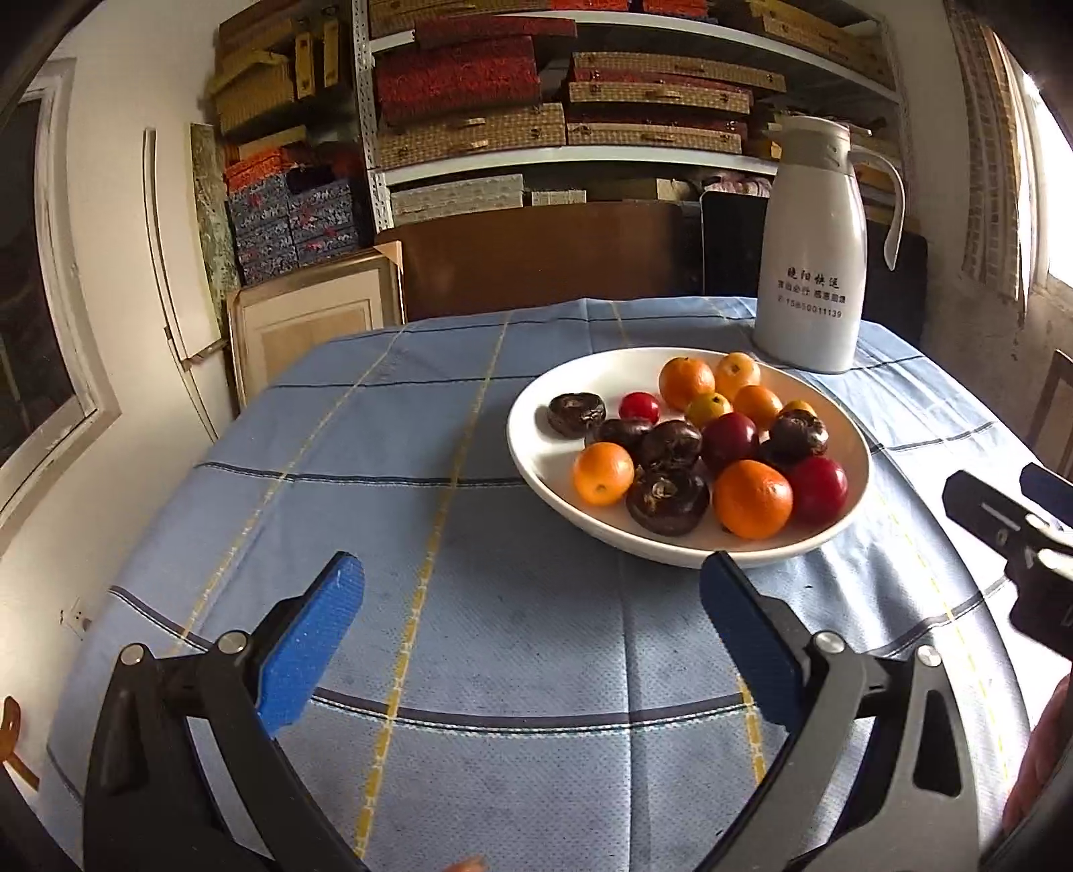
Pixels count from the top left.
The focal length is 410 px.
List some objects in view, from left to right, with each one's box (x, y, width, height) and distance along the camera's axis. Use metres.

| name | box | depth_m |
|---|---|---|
| wooden picture frame | [227, 242, 179, 166] | 1.081 |
| brown woven box | [378, 103, 188, 67] | 0.883 |
| white plate | [507, 347, 363, 221] | 0.271 |
| dark brown chestnut | [547, 392, 59, 47] | 0.291 |
| brown woven box | [567, 123, 175, 31] | 0.898 |
| orange fruit | [572, 442, 62, 64] | 0.217 |
| red cherry tomato | [618, 392, 43, 33] | 0.289 |
| dark brown chestnut | [626, 468, 84, 68] | 0.207 |
| dark brown chestnut | [637, 420, 65, 49] | 0.224 |
| orange fruit | [659, 357, 57, 54] | 0.303 |
| orange fruit | [685, 393, 48, 36] | 0.267 |
| orange fruit | [712, 459, 81, 80] | 0.181 |
| orange fruit | [714, 352, 47, 51] | 0.312 |
| orange fruit | [733, 384, 50, 49] | 0.271 |
| white thermos jug | [754, 116, 150, 257] | 0.344 |

